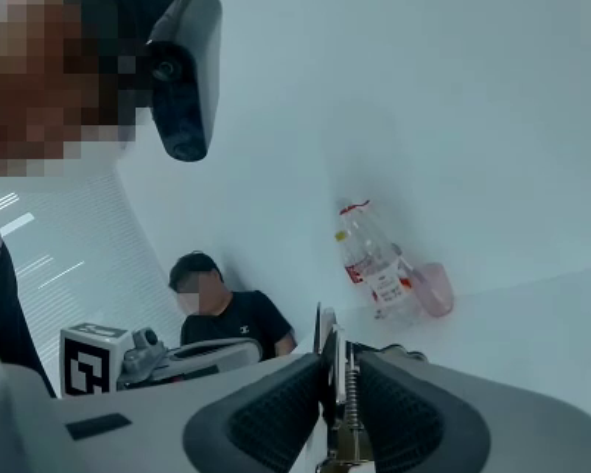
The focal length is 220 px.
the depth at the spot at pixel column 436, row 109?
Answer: Estimated at 276 mm.
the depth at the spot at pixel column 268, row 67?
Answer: Estimated at 455 mm.
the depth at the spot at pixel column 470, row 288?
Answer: Estimated at 332 mm.
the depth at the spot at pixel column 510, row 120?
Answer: Estimated at 205 mm.
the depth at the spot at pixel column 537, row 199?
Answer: Estimated at 213 mm.
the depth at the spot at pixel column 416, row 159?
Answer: Estimated at 330 mm.
